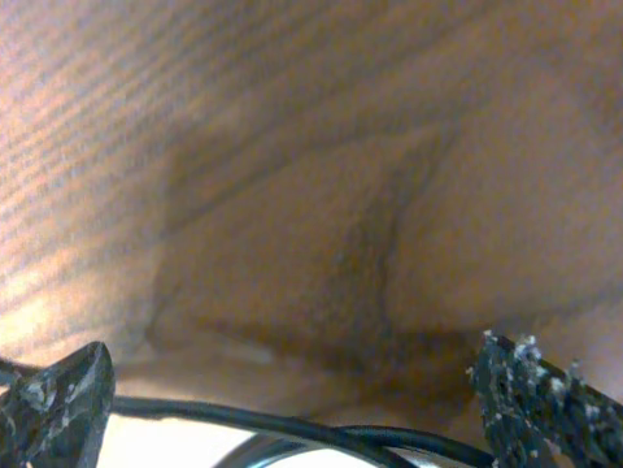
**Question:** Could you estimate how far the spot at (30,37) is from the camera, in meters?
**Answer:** 0.116 meters

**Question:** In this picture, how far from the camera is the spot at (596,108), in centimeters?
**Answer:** 9.4 centimeters

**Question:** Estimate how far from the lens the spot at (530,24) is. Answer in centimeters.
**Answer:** 9.5 centimeters

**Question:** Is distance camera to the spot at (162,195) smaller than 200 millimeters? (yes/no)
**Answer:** yes

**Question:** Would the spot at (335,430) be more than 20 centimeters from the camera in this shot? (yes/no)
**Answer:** no

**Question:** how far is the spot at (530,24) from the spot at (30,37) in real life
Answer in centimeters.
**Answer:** 13.1 centimeters

